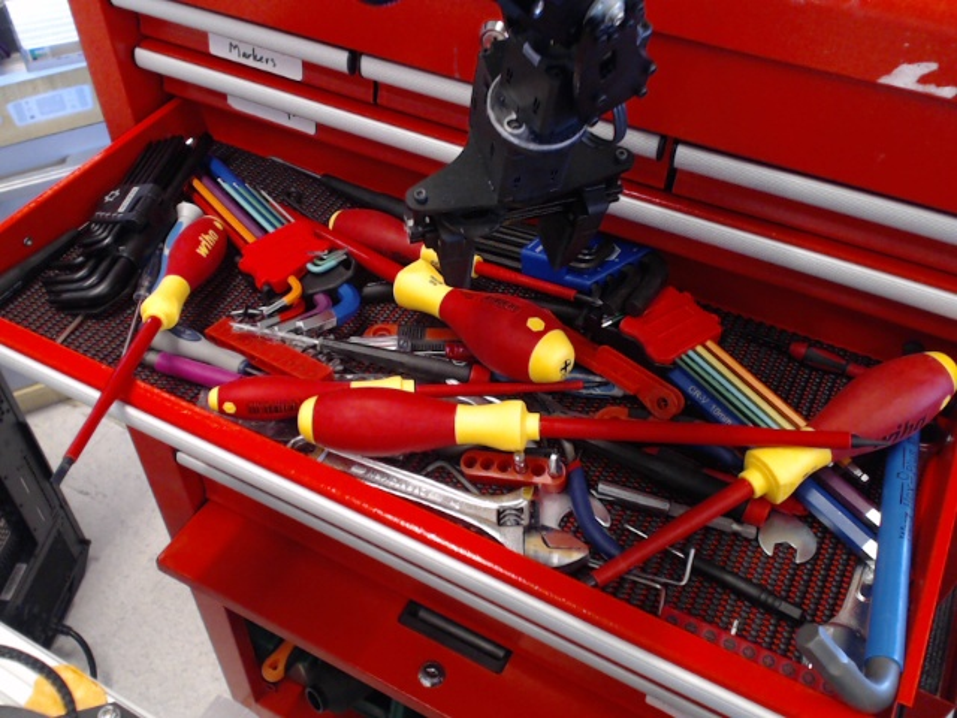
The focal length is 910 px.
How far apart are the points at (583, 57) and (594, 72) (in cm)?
1.0
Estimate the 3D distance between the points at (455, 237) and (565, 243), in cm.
6.7
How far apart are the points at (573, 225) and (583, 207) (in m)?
0.013
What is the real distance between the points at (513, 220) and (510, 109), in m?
0.072
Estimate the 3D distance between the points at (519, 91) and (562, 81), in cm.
2.6
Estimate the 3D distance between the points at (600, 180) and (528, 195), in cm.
4.2
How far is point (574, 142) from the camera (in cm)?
34.1
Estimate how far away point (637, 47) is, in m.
0.307
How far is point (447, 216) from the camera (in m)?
0.385
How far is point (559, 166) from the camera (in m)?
0.367
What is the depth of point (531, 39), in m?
0.313
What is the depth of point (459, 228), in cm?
38.8
